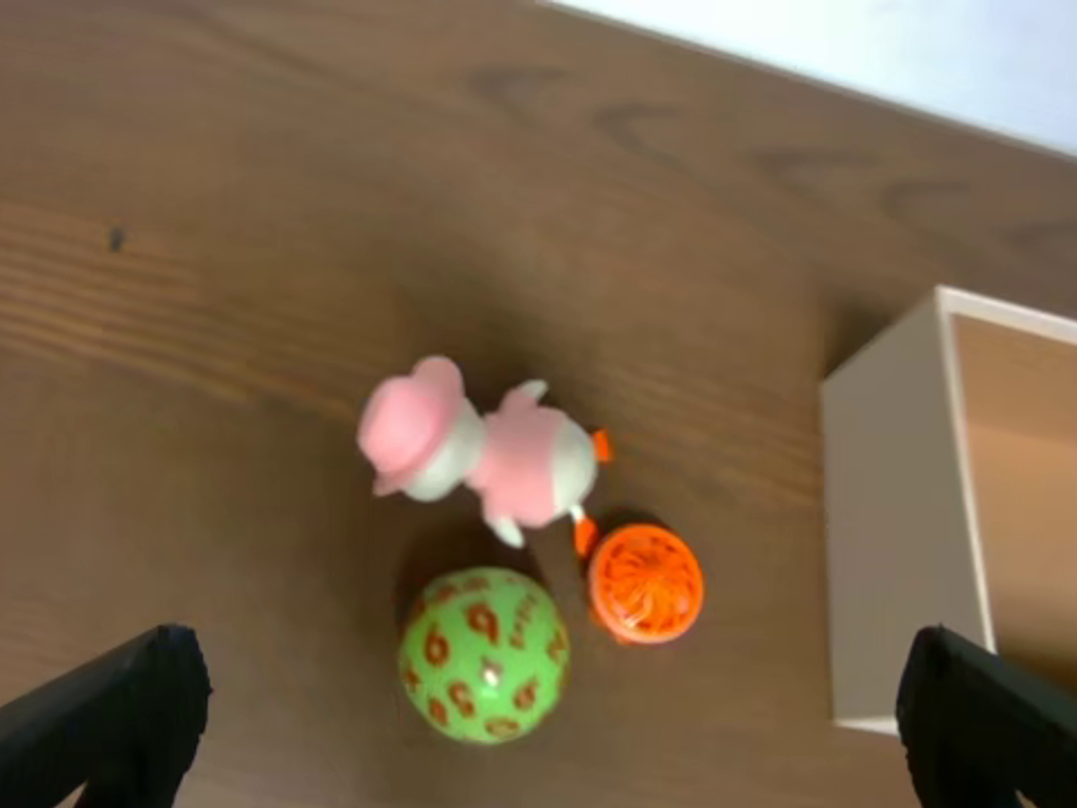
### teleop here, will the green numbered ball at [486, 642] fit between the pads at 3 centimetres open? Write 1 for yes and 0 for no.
0

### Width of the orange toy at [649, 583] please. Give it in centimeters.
5.2

